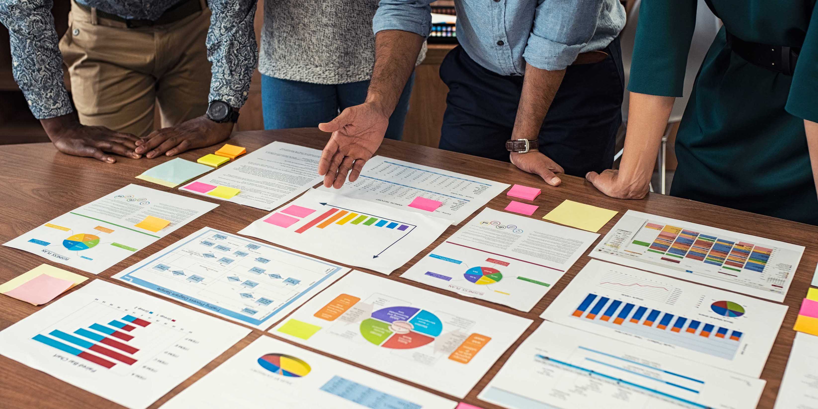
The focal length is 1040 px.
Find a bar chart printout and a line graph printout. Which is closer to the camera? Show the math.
Bar chart printout: pixel (701, 254), depth ≈ 149.5 cm
Line graph printout: pixel (671, 316), depth ≈ 134.7 cm
Compare the depths: 134.7 < 149.5
Closer: line graph printout
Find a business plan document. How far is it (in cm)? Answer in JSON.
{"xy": [405, 331], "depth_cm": 131.7}
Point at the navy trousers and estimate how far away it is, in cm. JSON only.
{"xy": [561, 125], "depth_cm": 194.3}
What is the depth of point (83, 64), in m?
2.166
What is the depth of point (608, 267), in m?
1.463
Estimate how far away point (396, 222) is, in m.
1.603
